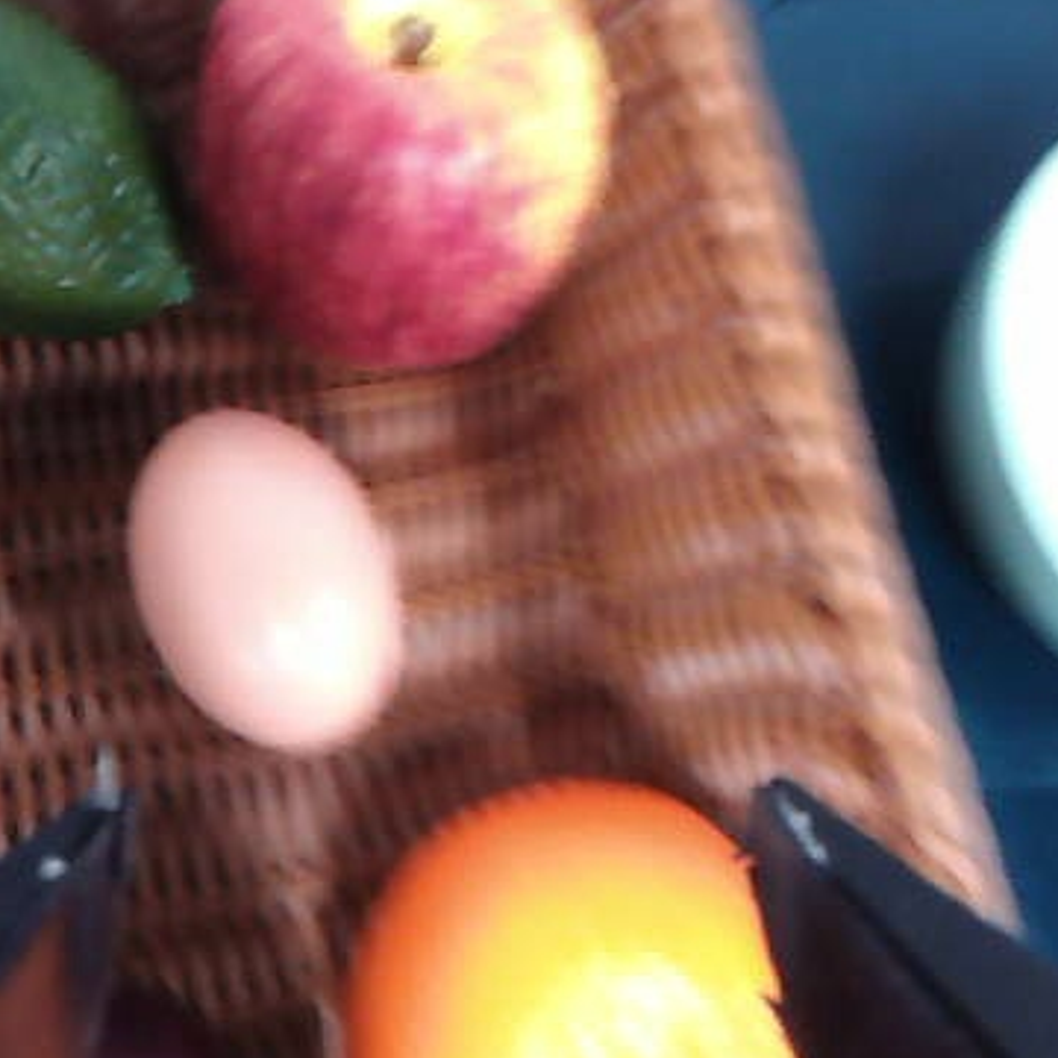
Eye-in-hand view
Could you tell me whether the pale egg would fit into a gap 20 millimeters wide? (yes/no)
No.
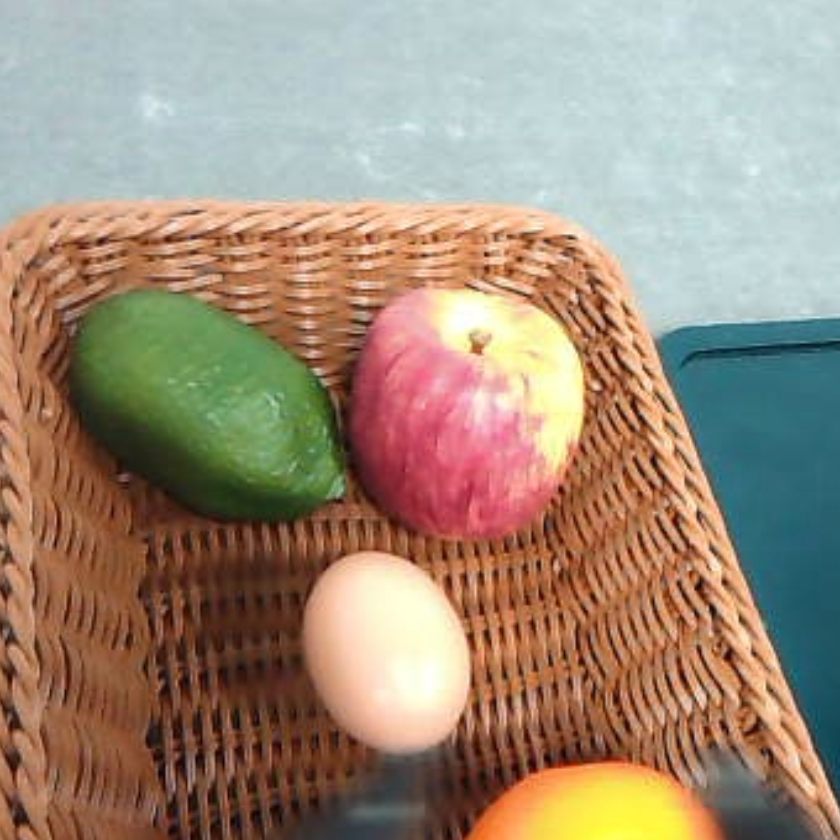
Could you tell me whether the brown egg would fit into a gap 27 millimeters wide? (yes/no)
No.
